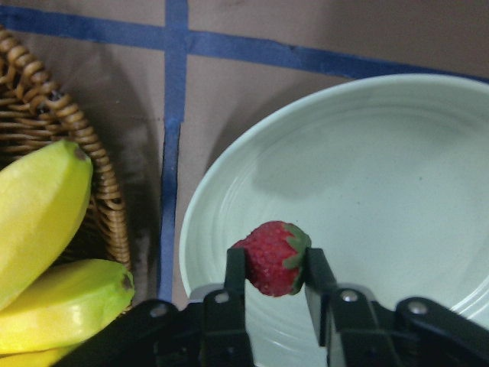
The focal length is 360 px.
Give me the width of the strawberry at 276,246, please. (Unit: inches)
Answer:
1.2 inches.
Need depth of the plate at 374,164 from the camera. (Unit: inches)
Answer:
6.6 inches.
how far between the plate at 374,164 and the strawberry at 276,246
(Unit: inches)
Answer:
2.6 inches.
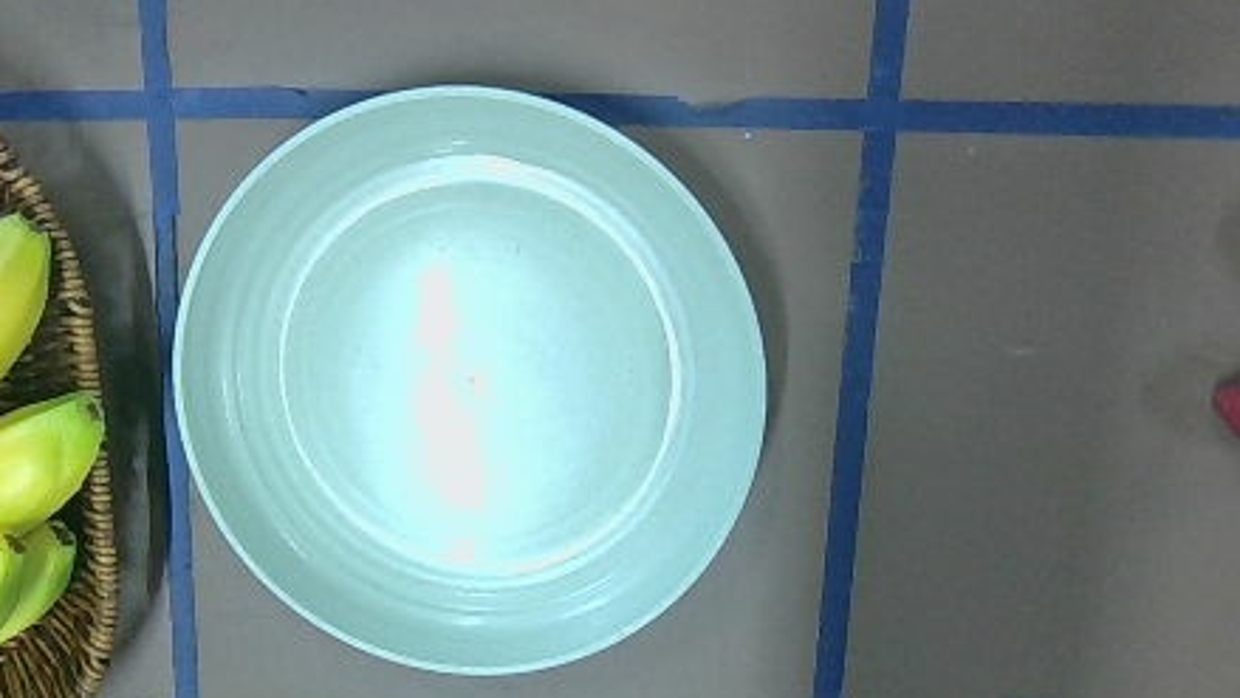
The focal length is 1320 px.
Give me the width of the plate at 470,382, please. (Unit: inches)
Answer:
7.7 inches.
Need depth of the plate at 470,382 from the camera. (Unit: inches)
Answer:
17.7 inches.
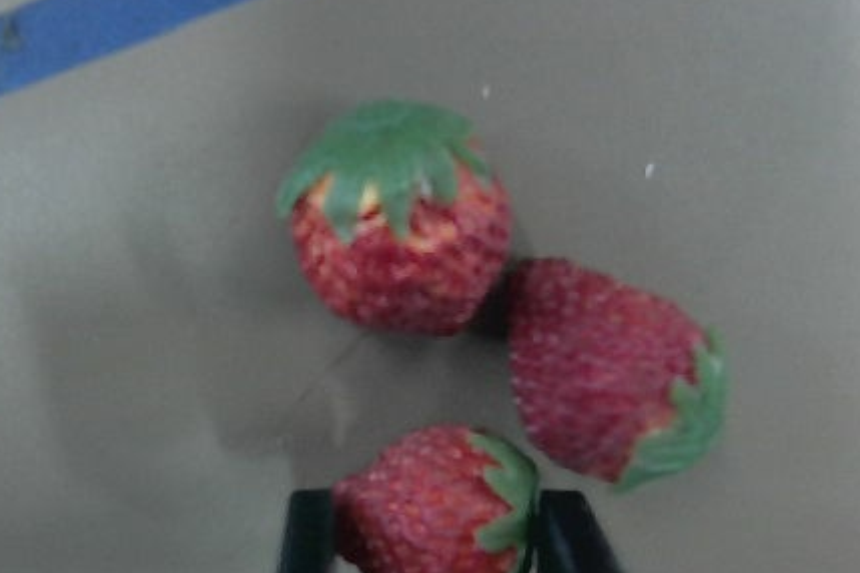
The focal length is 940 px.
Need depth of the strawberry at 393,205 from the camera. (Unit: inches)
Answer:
4.8 inches.
